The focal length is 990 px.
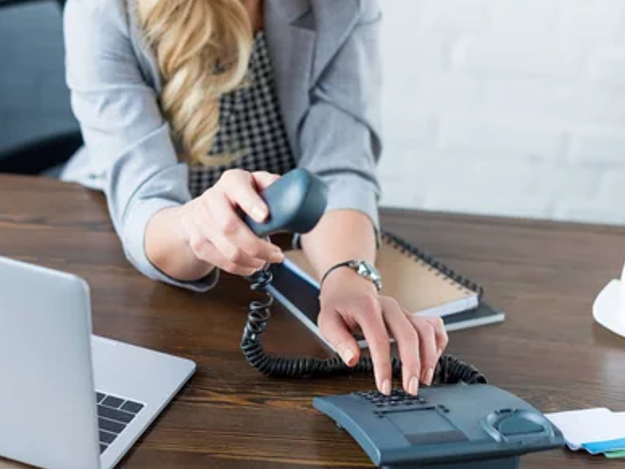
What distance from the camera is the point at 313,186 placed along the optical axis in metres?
0.84

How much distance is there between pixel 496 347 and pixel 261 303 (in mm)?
274

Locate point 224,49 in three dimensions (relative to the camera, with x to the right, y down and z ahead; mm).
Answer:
(-128, -271, 1445)

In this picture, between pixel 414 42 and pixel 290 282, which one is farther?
pixel 414 42

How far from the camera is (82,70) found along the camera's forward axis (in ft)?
4.45

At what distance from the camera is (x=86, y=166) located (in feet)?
5.08

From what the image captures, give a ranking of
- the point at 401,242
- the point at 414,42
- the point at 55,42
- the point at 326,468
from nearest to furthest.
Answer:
the point at 326,468 → the point at 401,242 → the point at 55,42 → the point at 414,42

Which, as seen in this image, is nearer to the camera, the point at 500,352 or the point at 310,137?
the point at 500,352

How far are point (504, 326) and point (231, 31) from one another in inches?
23.0

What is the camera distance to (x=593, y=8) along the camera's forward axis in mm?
2263

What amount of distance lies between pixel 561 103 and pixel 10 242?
1516 millimetres

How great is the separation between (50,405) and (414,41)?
5.44 ft

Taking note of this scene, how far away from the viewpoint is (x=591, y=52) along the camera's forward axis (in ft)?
7.58

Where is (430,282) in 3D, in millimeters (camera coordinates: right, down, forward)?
(143, 59, 1220)

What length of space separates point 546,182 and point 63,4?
1284mm

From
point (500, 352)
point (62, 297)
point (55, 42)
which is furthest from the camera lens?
point (55, 42)

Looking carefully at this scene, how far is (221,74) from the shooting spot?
4.71 feet

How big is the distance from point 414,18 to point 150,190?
1195 mm

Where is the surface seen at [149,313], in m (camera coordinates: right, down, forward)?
(-0.19, 0.09, 1.14)

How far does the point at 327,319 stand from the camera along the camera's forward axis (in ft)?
3.59

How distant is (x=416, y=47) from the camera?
7.56ft

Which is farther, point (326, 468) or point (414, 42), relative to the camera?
point (414, 42)

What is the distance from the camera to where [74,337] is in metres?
0.77
